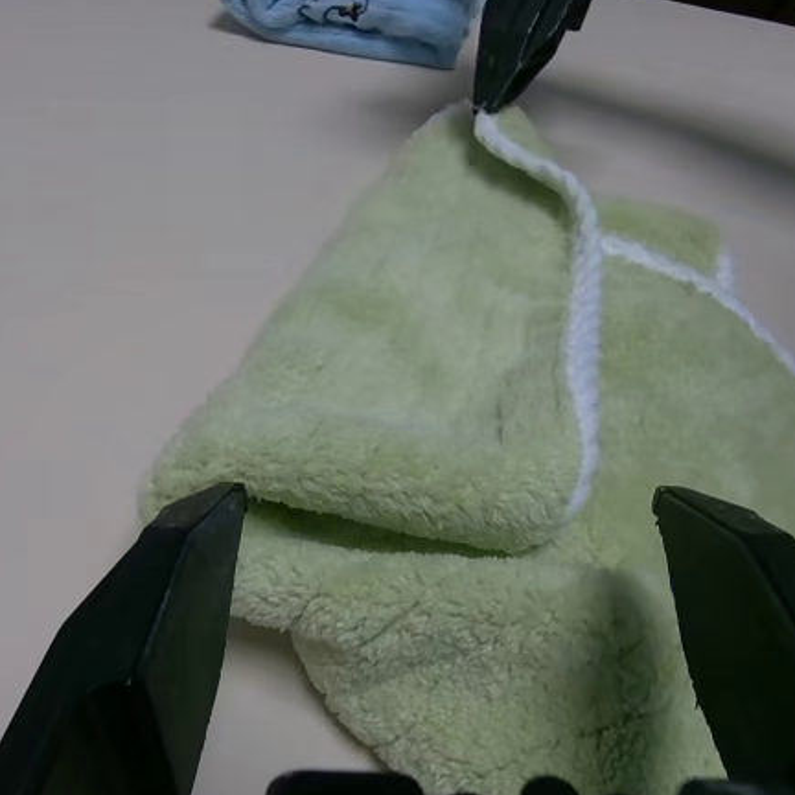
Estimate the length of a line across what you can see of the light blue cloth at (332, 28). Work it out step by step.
True size: about 12.5 cm
Edges: (249, 28), (466, 28)
Size in pixels = 466 - 249 = 217 px
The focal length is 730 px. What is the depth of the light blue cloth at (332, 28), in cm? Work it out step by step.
Depth = focal length * true size / size in pixels = 730 * 12.5 / 217 = 42.1 cm
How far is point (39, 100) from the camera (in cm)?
33.0
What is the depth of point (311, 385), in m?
0.17
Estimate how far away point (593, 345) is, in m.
0.21
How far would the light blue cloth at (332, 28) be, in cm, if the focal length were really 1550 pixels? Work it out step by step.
Depth = focal length * true size / size in pixels = 1550 * 12.5 / 217 = 89.3 cm
